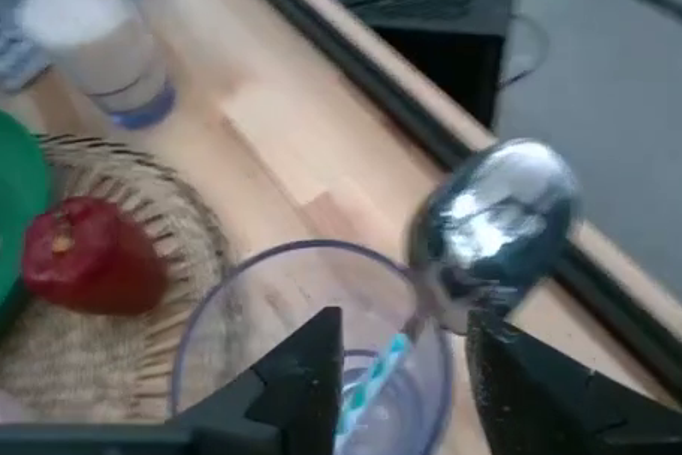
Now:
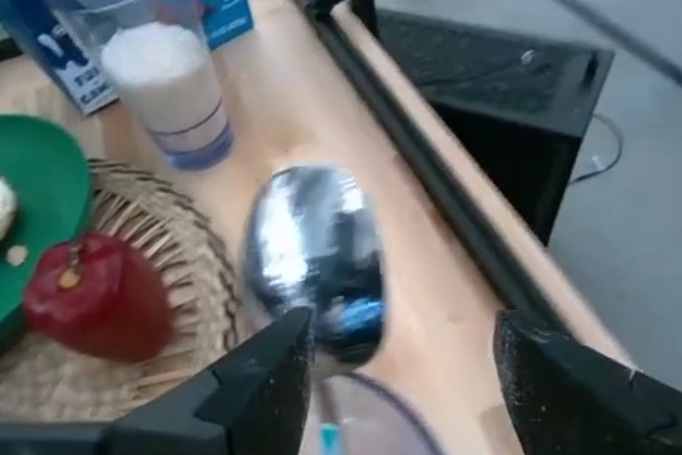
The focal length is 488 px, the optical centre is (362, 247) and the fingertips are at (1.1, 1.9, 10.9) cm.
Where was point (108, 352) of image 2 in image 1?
[114, 307]
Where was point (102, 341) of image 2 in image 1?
[107, 298]
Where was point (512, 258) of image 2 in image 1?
[469, 151]
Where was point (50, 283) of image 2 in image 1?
[43, 252]
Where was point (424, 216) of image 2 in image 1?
[377, 126]
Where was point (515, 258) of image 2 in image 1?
[472, 151]
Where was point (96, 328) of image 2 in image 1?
[98, 286]
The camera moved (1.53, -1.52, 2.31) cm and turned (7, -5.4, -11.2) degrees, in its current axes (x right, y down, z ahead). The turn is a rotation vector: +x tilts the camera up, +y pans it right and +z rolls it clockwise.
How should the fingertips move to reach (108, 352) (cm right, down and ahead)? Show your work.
Match in image 1: (114, 307)
Lens distortion: small
With the camera's turn undone = (114, 307) rotated by (-7, 5.4, 11.2) degrees = (153, 320)
Parallax in x = 153 − 108 = 45 px
Pixels from centre = 153 − 362 = -209 px
Depth = (focal length × move right − pixels from centre × move ahead) / parallax = (488 × 1.53 − (-209) × 2.31) / 45 = (746.64 − (-482.79)) / 45 = 1229.43 / 45 = 27.3 cm
Right of the camera ≈ -14.4 cm
Down from the camera ≈ 5.9 cm
Offset = (right, down, depth) − fingertips = (-14.4, 5.9, 27.3) − (1.1, 1.9, 10.9) = (-15.5, 4.0, 16.4) cm
If I closed now, would that point be between the fingertips? no
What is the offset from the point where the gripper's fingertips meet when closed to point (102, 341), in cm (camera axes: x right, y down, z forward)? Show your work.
Match in image 1: (107, 298)
Lens distortion: small
With the camera's turn undone = (107, 298) rotated by (-7, 5.4, 11.2) degrees = (149, 310)
Parallax in x = 149 − 102 = 47 px
Pixels from centre = 149 − 362 = -213 px
Depth = (focal length × move right − pixels from centre × move ahead) / parallax = (488 × 1.53 − (-213) × 2.31) / 47 = (746.64 − (-492.03)) / 47 = 1238.67 / 47 = 26.4 cm
Right of the camera ≈ -14.2 cm
Down from the camera ≈ 5.2 cm
Offset = (right, down, depth) − fingertips = (-14.2, 5.2, 26.4) − (1.1, 1.9, 10.9) = (-15.3, 3.3, 15.5) cm
If I closed now, would that point be between the fingertips? no
